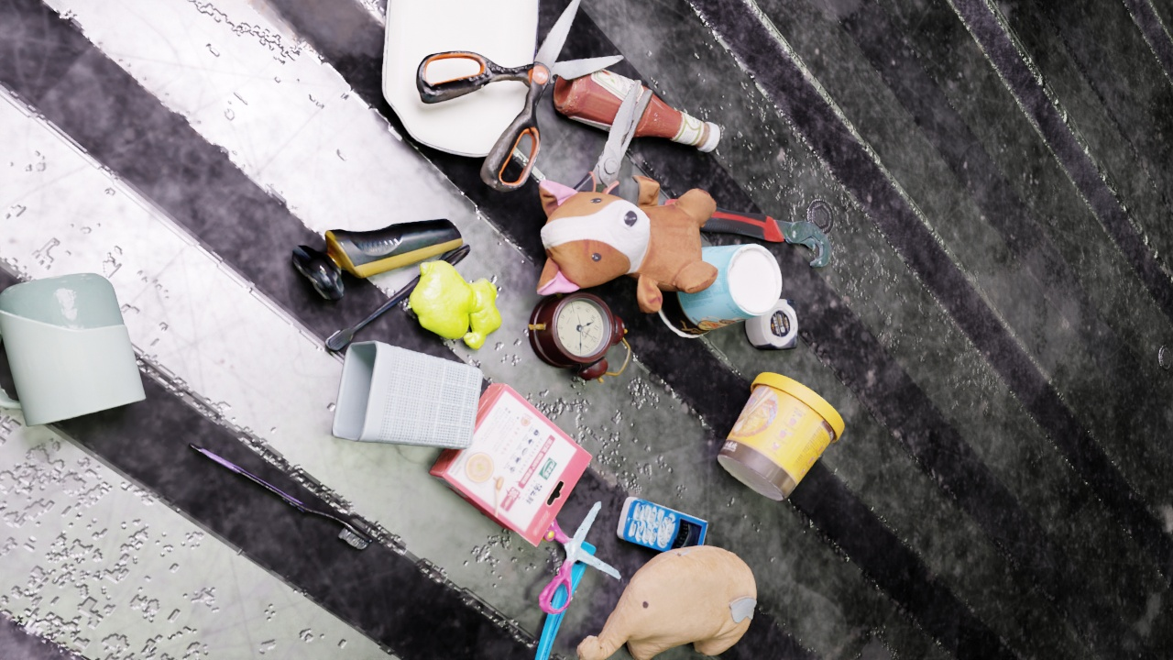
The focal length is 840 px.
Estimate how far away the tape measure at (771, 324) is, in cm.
105.4
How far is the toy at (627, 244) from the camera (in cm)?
87.3
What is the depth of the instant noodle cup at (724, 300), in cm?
96.0
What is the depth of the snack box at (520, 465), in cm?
85.9
